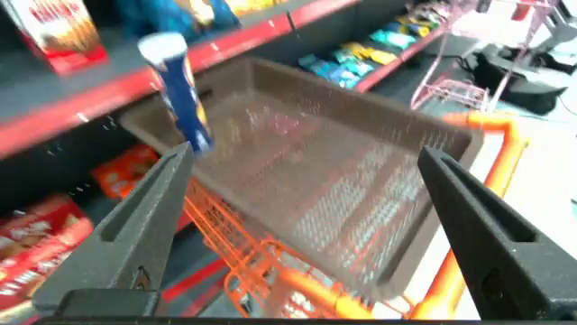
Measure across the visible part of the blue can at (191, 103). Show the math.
Actual size ≈ 19.4 cm
Edges: (156, 33), (211, 144)
Apparent size = √((211 − 156)² + (144 − 33)²) = 124 px
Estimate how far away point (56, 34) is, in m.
0.47
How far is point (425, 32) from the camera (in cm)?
154.1
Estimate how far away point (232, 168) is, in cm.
51.0
